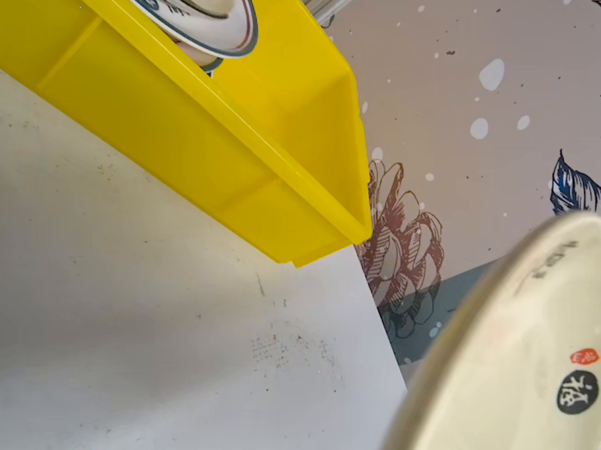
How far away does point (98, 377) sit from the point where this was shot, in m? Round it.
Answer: The depth is 0.26 meters.
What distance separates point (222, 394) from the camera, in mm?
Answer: Its depth is about 328 millimeters.
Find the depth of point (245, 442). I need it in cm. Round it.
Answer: Close to 33 centimeters.
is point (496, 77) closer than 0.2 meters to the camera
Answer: No
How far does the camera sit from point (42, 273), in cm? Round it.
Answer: Close to 26 centimeters.
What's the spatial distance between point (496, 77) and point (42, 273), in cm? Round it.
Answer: The distance is about 53 centimeters.
